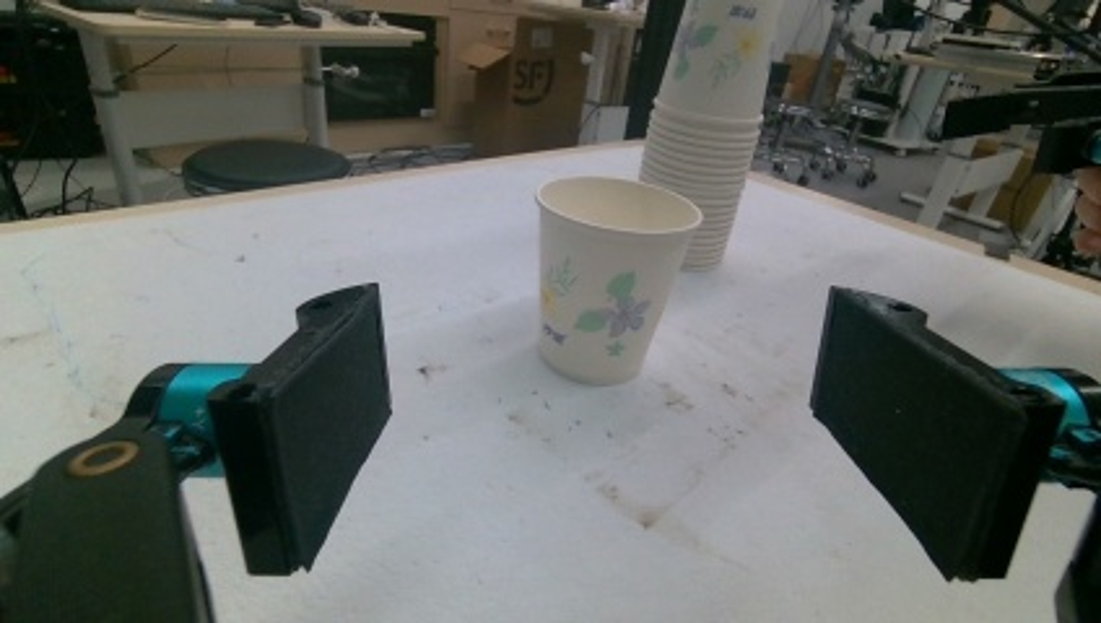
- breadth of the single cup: 6 centimeters.
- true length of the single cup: 10 centimeters.
